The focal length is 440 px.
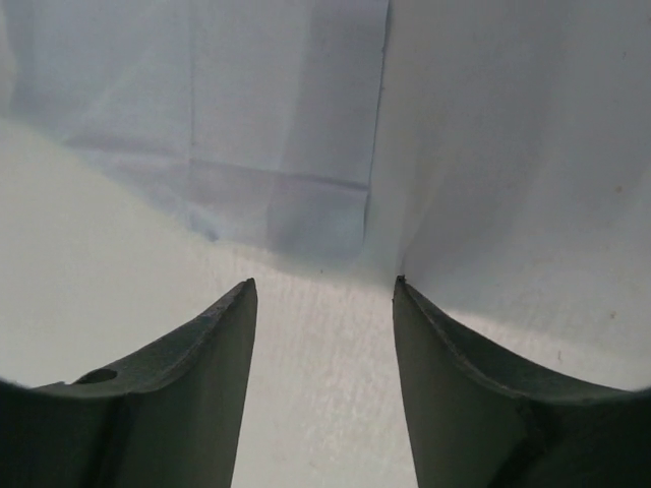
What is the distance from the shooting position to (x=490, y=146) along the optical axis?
4.99 inches

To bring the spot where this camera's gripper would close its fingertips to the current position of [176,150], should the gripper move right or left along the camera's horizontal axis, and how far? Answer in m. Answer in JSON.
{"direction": "left", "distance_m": 0.052}

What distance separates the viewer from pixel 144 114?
153 millimetres

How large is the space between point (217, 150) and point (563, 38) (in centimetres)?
10.8

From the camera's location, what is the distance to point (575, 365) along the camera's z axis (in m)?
0.15

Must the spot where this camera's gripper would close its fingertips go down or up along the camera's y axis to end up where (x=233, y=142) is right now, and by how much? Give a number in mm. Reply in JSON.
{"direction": "up", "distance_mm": 51}

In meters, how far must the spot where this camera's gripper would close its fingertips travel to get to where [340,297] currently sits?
0.01

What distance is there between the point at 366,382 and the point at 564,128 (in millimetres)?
113

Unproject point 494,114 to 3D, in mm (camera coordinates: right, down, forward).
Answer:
(48, -37, 123)

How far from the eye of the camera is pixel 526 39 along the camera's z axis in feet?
0.38

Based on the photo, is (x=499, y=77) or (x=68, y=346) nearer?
(x=499, y=77)

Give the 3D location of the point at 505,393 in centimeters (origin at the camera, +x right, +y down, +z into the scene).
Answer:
(2.5, 2.1, 6.1)

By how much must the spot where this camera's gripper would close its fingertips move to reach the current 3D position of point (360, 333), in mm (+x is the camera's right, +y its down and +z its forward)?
(14, 17, 15)

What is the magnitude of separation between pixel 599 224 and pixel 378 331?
0.261 ft

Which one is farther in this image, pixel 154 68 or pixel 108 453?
pixel 154 68

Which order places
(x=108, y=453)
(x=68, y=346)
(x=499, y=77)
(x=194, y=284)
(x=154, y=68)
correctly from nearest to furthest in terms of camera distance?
(x=108, y=453)
(x=499, y=77)
(x=154, y=68)
(x=194, y=284)
(x=68, y=346)

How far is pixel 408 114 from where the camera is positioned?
0.425 ft

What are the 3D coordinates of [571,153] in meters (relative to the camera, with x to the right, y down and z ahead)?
(0.069, -0.026, 0.122)

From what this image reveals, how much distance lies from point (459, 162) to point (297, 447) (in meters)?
0.14

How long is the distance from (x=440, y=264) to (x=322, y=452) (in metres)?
0.11

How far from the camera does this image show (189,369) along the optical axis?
0.255ft

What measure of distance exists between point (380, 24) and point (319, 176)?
0.05 meters

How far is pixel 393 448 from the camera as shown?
0.596 ft

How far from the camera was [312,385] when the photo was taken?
0.591 feet

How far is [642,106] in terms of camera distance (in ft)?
0.37

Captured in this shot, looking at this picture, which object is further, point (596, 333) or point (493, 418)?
point (596, 333)

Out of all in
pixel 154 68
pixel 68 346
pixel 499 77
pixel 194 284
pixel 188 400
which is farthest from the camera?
pixel 68 346
